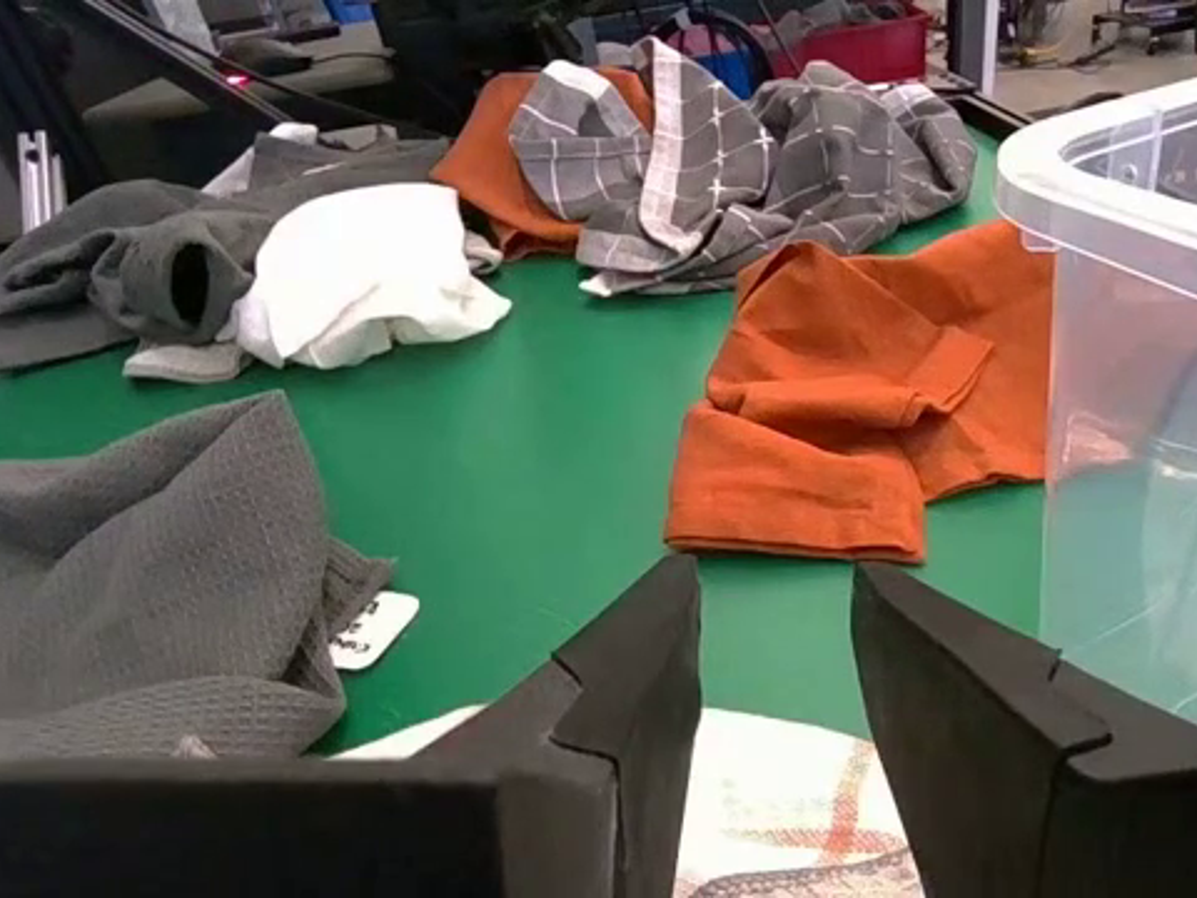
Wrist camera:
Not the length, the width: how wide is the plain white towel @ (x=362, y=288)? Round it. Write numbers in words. Five inches
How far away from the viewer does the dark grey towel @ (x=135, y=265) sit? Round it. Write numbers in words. Seventeen inches
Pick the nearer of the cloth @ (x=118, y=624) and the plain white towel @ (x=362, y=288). The cloth
